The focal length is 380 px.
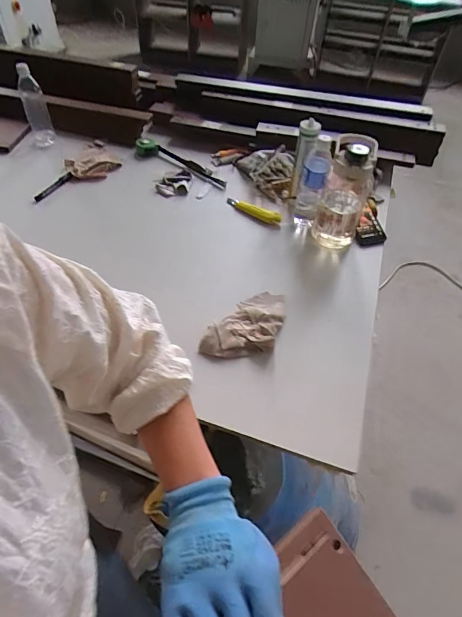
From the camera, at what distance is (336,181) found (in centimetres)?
87.3

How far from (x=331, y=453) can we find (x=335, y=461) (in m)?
0.014

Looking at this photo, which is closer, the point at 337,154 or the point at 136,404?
the point at 136,404

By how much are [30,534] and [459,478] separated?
1565mm

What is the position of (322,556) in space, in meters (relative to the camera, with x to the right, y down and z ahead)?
(0.081, 0.221, 0.335)

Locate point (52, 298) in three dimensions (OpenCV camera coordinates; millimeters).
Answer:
(-129, -7, 273)

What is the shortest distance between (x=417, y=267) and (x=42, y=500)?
2.239 metres

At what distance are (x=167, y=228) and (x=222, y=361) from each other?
0.570 meters

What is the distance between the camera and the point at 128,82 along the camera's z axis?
1349 mm

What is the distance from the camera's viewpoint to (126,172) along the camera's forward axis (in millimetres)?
1153

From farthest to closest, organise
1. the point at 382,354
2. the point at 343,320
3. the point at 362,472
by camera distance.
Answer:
the point at 382,354
the point at 362,472
the point at 343,320

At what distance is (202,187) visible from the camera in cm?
110.2

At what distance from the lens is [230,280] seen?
1.133 meters

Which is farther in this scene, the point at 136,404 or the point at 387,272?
the point at 387,272

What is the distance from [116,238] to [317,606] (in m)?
1.108

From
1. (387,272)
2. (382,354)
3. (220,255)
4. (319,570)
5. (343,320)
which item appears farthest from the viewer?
(387,272)

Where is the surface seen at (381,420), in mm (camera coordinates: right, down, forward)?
(617, 456, 1542)

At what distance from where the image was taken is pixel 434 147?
116.8cm

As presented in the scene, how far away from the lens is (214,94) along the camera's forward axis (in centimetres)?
132.7

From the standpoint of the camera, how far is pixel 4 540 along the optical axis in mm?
227

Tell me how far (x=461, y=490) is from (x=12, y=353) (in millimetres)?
1606

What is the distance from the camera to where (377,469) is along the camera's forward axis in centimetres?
137.3

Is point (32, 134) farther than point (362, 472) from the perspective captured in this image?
No
